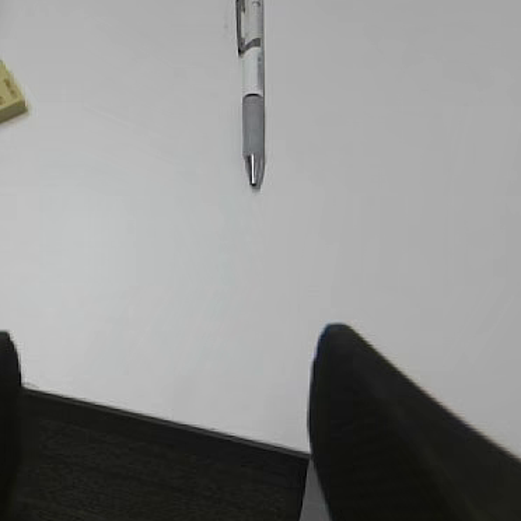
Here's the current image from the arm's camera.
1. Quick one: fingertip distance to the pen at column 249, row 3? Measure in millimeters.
336 mm.
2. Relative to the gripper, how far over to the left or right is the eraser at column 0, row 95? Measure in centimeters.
Left by 8.9 cm.
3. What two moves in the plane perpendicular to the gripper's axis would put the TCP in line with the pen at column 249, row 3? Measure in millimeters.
Right by 54 mm and up by 30 mm.
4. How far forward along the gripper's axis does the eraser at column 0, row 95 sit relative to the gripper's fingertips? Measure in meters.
0.285 m.
